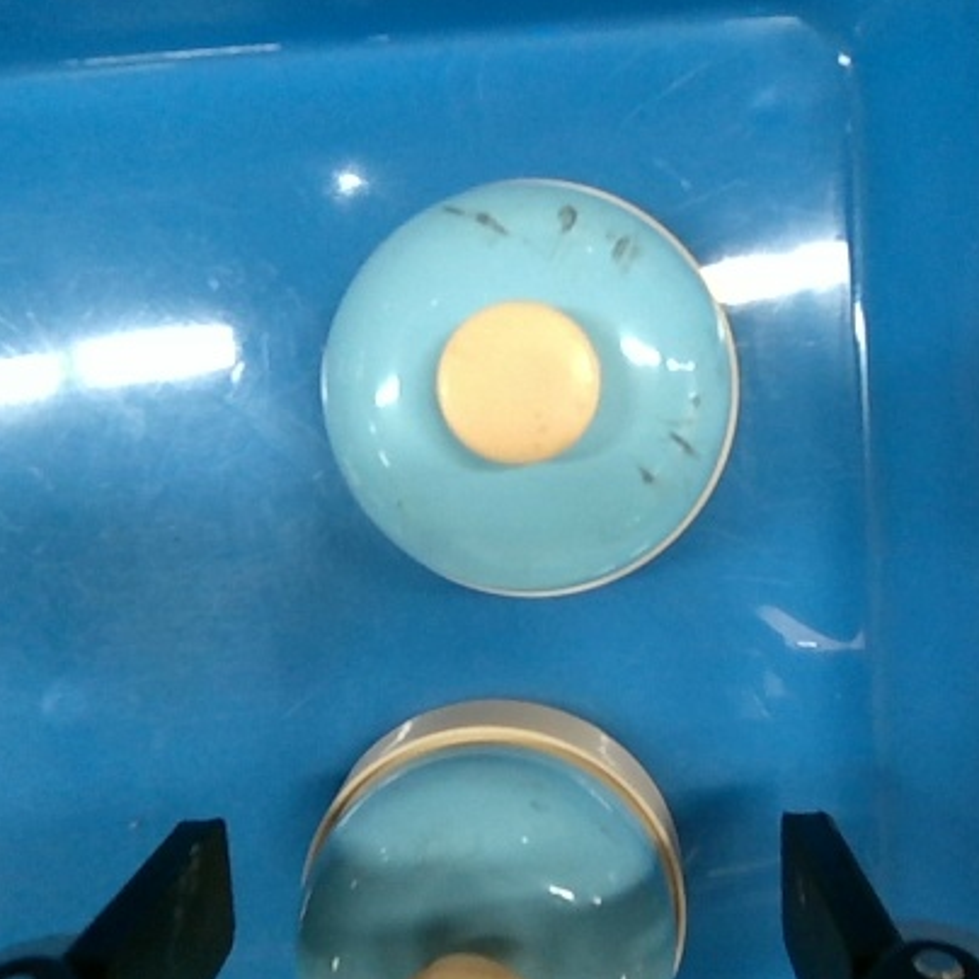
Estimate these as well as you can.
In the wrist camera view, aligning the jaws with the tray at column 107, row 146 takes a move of 6.6 centimeters left and 11.8 centimeters up.
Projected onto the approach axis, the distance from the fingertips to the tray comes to 0.7 centimeters.
